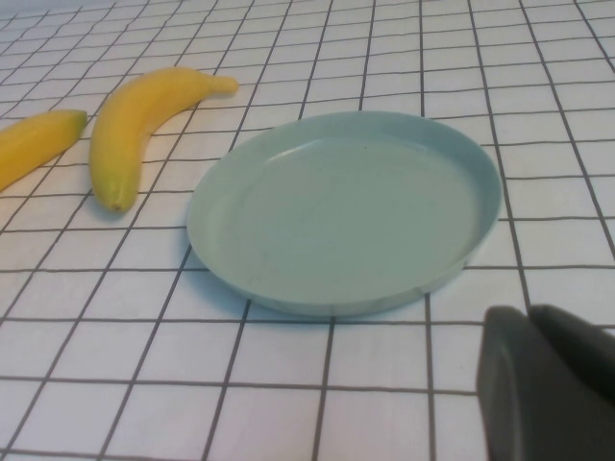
Question: What's the depth to pixel column 610, row 214?
Answer: 33.9 centimetres

Question: Between pixel column 433, row 81 and pixel column 289, row 19, what's closest to the camera?
Answer: pixel column 433, row 81

Question: distance pixel column 289, row 19 and pixel column 610, row 214
Answer: 43.3 centimetres

